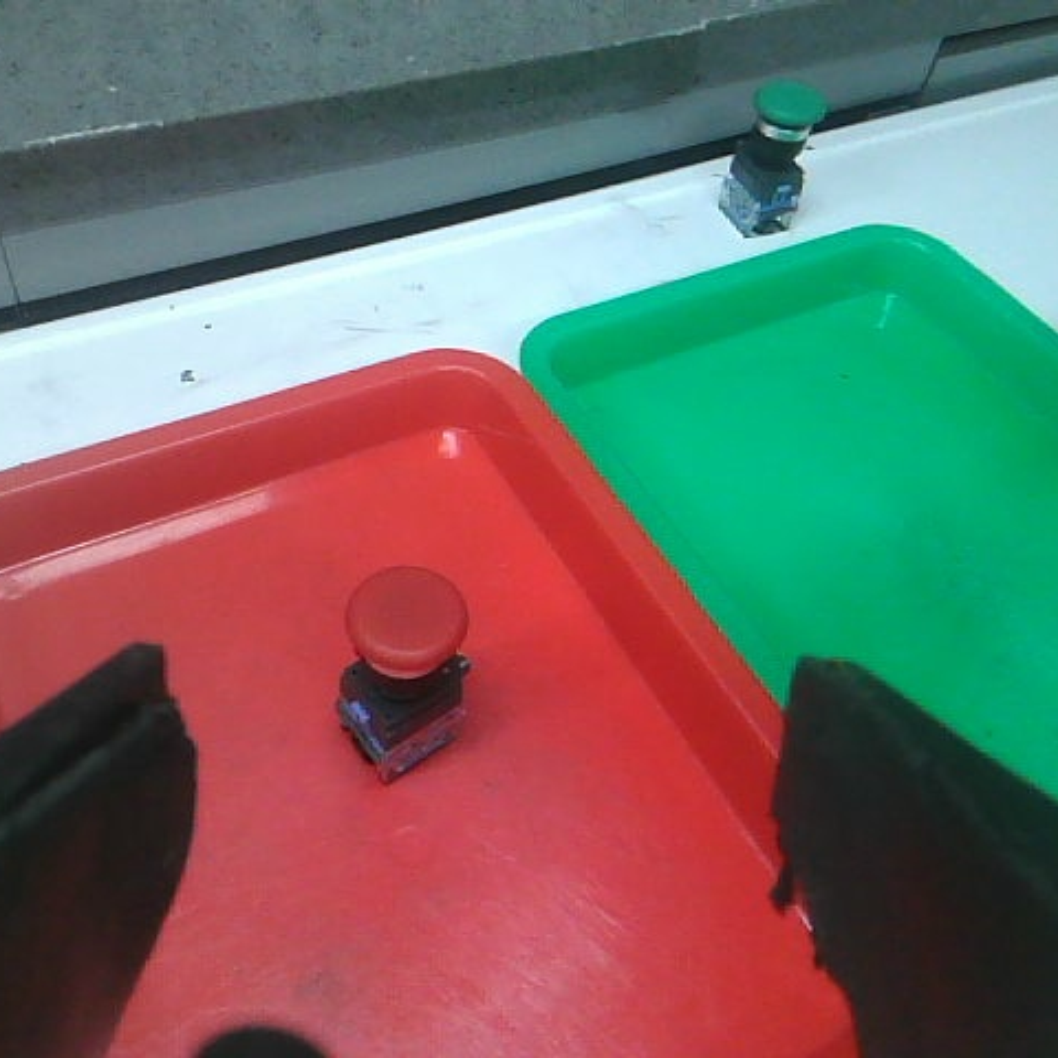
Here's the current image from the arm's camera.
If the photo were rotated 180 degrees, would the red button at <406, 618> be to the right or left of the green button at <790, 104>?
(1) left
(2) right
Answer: (2) right
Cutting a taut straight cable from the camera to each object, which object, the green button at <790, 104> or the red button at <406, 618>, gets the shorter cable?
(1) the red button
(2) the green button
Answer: (1) the red button
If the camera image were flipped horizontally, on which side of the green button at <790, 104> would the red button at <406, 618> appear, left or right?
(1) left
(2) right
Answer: (2) right
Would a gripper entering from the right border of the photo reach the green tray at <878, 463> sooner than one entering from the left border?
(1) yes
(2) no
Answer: (1) yes
